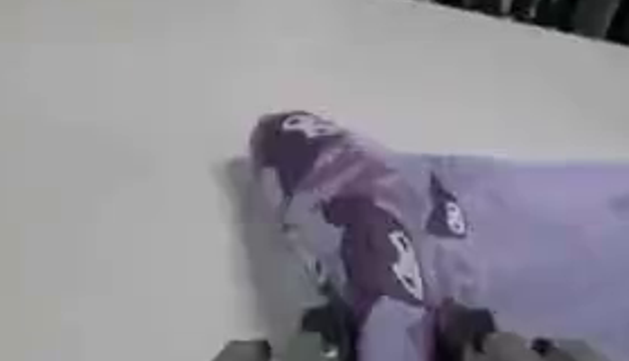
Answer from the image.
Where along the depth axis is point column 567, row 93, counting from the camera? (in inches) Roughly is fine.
It's 22 in away.
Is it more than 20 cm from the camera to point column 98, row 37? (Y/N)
Y
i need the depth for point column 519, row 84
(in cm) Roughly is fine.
Depth: 56 cm.
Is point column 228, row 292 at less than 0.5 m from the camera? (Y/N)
Y
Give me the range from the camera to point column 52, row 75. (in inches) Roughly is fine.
I'd estimate 13 in.
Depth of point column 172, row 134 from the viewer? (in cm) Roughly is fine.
Roughly 32 cm.
